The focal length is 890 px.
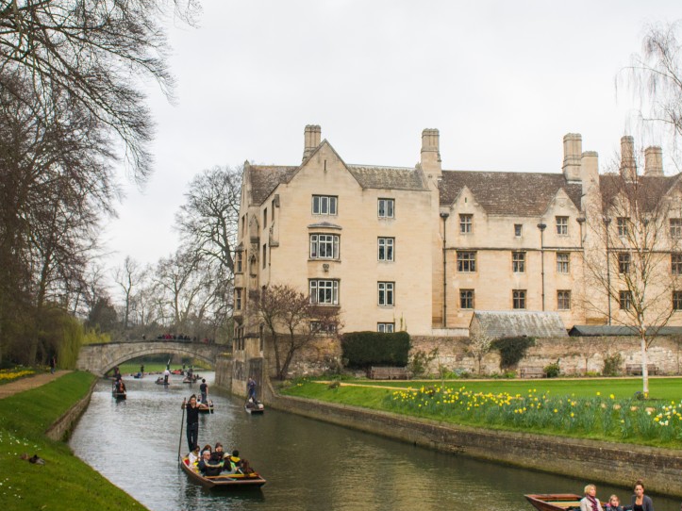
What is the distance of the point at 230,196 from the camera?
2394 inches

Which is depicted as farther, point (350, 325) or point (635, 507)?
point (350, 325)

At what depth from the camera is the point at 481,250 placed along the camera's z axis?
5141 centimetres

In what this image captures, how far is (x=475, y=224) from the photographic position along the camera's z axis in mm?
51433

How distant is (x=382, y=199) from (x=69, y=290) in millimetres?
25952

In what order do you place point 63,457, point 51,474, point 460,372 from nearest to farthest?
point 51,474, point 63,457, point 460,372

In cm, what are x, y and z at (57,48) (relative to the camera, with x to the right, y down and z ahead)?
(-444, -323, 1373)

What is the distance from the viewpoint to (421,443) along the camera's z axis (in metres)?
27.0

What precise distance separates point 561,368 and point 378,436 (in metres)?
16.9

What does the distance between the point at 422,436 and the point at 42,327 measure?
28505 mm

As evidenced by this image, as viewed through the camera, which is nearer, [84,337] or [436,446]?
[436,446]

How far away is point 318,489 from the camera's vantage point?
19592 millimetres

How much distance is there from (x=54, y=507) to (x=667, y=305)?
43880mm

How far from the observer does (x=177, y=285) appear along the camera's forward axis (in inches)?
2576

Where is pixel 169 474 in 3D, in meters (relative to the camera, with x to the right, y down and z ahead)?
(-4.12, 5.25, 21.60)

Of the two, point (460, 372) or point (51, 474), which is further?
point (460, 372)

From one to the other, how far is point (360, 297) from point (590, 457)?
27.7 m

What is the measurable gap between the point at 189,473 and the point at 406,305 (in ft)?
93.7

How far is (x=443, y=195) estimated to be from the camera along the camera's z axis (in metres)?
52.8

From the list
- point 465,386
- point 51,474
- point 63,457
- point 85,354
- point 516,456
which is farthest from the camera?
point 85,354

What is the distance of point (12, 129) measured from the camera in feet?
59.6

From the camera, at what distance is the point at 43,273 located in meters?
33.2

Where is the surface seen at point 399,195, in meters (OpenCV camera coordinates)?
(3.19, -3.29, 48.70)
